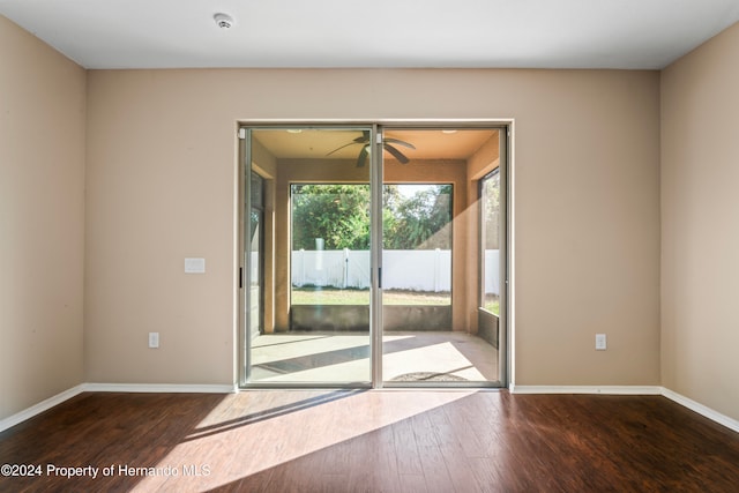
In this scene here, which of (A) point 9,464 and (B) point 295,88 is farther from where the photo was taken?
(B) point 295,88

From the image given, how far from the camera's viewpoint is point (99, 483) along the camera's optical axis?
90.4 inches

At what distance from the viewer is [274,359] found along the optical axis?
12.6 feet

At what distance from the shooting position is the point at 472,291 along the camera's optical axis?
386cm

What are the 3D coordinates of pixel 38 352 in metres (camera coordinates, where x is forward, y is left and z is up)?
(3.26, 2.39, -0.77)

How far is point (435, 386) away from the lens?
12.5 ft

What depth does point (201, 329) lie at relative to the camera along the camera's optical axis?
12.3 feet

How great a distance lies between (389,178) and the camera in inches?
151

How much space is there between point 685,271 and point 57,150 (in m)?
4.90

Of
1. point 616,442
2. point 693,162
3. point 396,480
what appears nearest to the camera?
point 396,480

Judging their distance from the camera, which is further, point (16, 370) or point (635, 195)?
point (635, 195)

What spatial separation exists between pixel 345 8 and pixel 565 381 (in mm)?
3268

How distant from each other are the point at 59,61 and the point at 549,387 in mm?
4642

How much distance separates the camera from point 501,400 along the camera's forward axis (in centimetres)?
355

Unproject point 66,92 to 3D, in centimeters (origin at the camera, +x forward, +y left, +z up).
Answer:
(354, 238, 120)

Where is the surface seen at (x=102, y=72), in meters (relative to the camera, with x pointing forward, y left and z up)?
(3.76, 2.23, 1.45)

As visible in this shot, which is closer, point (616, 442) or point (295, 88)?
point (616, 442)

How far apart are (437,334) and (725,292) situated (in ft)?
6.77

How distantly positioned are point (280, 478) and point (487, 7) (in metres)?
3.00

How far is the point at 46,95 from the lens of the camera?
3334mm

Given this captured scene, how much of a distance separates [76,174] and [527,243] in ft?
12.2

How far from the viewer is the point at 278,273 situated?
3883 mm

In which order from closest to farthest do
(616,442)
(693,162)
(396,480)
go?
(396,480), (616,442), (693,162)
